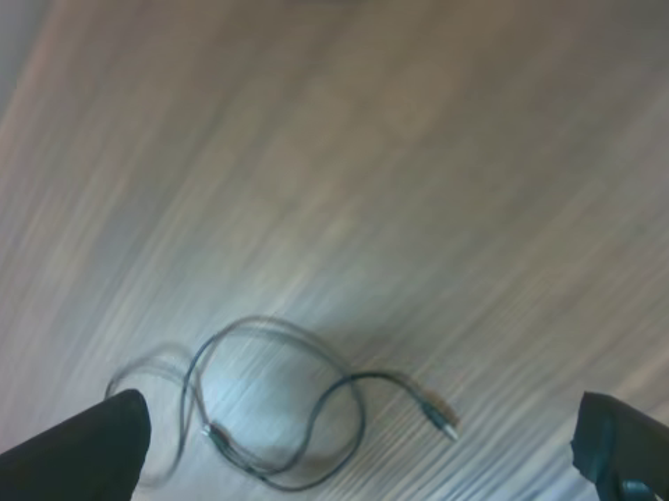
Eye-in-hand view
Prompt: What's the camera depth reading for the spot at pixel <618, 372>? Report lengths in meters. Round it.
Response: Maybe 0.30 m.

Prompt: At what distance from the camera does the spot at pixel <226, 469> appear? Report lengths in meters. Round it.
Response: 0.44 m from the camera.

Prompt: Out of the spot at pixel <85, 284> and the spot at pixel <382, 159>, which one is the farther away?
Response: The more distant is the spot at pixel <85, 284>.

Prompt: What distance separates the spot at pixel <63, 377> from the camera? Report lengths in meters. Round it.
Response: It's 0.52 m away.

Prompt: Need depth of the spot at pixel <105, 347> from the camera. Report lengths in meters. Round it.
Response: It's about 0.49 m away.

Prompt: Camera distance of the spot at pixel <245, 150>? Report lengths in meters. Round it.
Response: Roughly 0.40 m from the viewpoint.

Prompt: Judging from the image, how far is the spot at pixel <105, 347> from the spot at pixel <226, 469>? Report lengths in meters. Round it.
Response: Roughly 0.18 m in a straight line.

